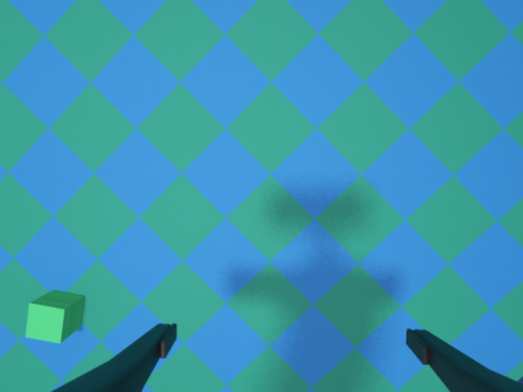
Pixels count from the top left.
Point (84, 360) lies at a distance from the block seen at (54, 316) of about 5.9 centimeters.
Point (509, 180) lies at a distance from point (348, 388) of about 21.5 centimeters.
Point (261, 256) lies at a distance from point (13, 348) of about 23.3 centimeters.
Point (400, 310) lies at a distance from point (193, 95) of about 24.3 centimeters.
The block seen at (54, 316) lies at roughly 25.2 centimeters from the camera.
Along the camera's viewing axis, point (193, 95) is 26.1 centimeters out.
From the viewpoint of this photo, point (261, 256) is 27.0 centimeters away.
